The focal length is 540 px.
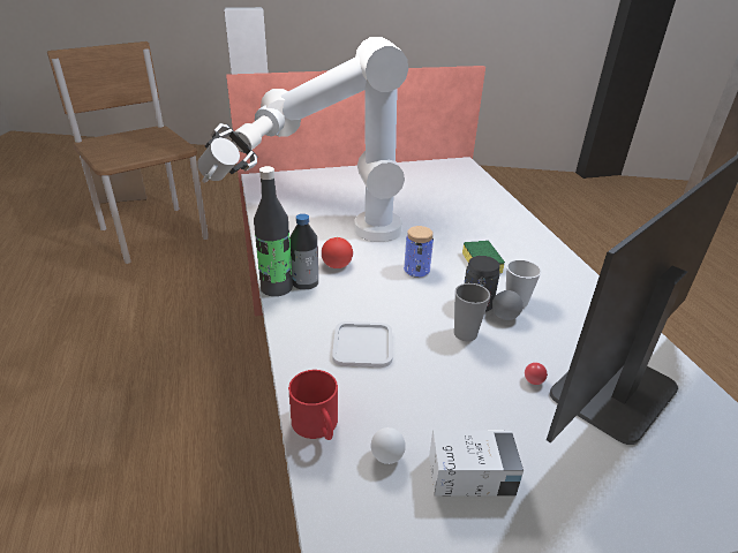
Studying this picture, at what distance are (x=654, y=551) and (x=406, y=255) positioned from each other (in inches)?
30.52

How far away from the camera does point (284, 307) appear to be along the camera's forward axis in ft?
4.007

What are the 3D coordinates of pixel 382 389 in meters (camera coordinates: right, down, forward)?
(0.025, 0.215, 1.017)

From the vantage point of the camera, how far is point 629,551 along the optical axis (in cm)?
76.9

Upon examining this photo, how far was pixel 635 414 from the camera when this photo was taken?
38.24 inches

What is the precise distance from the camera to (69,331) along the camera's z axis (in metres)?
2.063

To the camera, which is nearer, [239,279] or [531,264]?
[531,264]

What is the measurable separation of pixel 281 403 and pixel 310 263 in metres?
0.372

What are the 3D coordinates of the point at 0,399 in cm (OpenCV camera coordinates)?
(-121.7, 40.6, 177.1)

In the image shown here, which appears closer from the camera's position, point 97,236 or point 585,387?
point 585,387

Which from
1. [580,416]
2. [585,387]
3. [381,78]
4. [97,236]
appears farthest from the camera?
[97,236]

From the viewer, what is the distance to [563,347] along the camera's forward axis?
1133 millimetres

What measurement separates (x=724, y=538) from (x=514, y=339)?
48.8cm

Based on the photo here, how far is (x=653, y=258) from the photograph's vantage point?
0.777 meters

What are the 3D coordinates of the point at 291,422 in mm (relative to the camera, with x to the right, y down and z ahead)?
(-137, 257, 945)

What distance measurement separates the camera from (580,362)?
0.736m

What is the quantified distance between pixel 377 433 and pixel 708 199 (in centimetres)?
66.0

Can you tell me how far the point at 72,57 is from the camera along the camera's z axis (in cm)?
229.4

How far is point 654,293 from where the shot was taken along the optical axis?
86.9 centimetres

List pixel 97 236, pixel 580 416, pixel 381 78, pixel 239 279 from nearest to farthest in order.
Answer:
1. pixel 580 416
2. pixel 381 78
3. pixel 239 279
4. pixel 97 236

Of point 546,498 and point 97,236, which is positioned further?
point 97,236

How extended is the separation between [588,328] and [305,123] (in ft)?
4.375

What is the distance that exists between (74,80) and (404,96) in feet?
4.975
